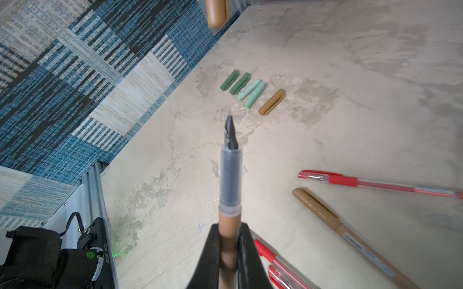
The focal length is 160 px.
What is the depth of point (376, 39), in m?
0.28
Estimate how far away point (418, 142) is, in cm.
19.0
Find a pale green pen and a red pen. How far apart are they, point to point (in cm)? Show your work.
Pale green pen: at (249, 88), depth ≈ 34.8 cm
Red pen: at (333, 178), depth ≈ 20.4 cm
Offset in the image plane ≈ 17.2 cm
Depth offset = 34.8 − 20.4 = 14.4 cm
Straight-line distance = √(offset in the image plane² + depth offset²) = √(17.2² + 14.4²) = 22.4 cm
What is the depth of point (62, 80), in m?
0.41
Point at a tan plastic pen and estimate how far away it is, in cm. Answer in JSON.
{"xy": [311, 201], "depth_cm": 20.2}
